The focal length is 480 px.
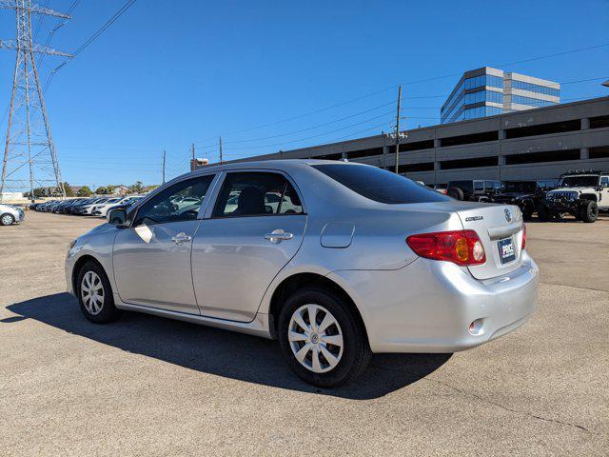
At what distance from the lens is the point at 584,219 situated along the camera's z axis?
19.9 m

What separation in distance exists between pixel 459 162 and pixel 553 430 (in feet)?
192

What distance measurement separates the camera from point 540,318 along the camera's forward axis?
5.01m

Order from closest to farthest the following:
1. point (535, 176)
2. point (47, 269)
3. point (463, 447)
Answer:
1. point (463, 447)
2. point (47, 269)
3. point (535, 176)

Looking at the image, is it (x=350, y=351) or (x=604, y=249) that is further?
(x=604, y=249)

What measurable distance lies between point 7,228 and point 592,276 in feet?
81.0

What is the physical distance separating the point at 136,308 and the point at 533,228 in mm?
16079

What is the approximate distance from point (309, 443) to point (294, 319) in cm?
95

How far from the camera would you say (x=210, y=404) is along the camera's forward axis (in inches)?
123

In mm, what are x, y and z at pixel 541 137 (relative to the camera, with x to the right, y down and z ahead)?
(24183, -9257, 48531)

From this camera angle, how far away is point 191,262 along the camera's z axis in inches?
159

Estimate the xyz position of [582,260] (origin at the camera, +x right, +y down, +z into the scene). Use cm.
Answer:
(536, 61, 917)

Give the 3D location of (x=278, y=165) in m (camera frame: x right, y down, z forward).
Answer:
(-0.22, -0.52, 3.94)

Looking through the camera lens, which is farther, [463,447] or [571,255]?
[571,255]

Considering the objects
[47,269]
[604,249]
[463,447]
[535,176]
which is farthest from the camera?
[535,176]

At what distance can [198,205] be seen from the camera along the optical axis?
13.9ft

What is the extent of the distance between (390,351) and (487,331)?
0.62 metres

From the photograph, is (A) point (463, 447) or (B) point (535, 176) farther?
(B) point (535, 176)

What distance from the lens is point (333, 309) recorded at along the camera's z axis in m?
3.18

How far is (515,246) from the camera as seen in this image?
3535 millimetres

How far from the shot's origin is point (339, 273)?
3.13 m

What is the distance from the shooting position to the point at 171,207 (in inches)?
179

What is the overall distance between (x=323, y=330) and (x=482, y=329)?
1032mm
